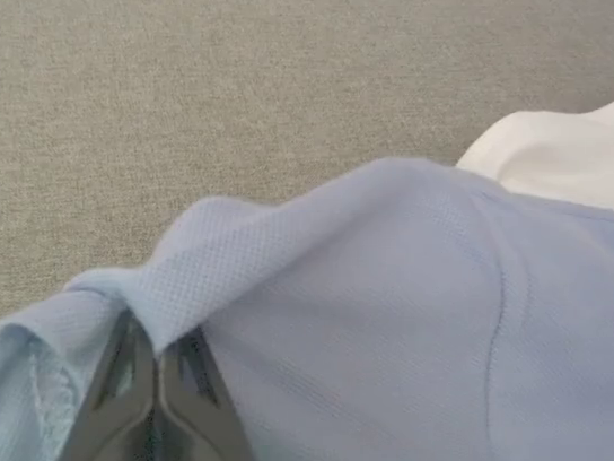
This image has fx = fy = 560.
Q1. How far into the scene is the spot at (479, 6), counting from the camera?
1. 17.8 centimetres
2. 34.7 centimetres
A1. 2. 34.7 centimetres

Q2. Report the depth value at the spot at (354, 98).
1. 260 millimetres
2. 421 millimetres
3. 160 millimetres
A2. 1. 260 millimetres

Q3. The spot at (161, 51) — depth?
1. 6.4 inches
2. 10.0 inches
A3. 2. 10.0 inches

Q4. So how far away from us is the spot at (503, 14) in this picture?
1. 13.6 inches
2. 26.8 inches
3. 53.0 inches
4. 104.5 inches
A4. 1. 13.6 inches

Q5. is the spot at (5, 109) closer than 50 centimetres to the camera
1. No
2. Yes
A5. 2. Yes

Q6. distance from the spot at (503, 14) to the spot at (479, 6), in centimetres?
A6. 1.4 centimetres

